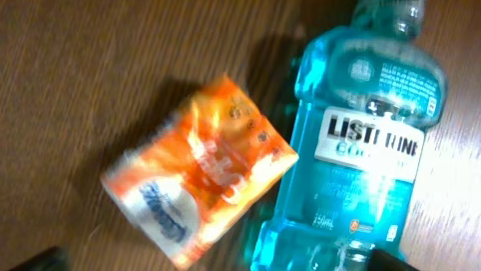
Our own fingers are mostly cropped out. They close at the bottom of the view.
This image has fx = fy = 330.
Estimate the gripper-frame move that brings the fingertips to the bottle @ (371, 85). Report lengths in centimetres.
Right by 7.1 centimetres / up by 3.5 centimetres / forward by 7.4 centimetres.
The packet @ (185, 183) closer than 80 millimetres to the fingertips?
Yes.
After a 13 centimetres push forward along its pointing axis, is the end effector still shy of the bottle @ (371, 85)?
No.
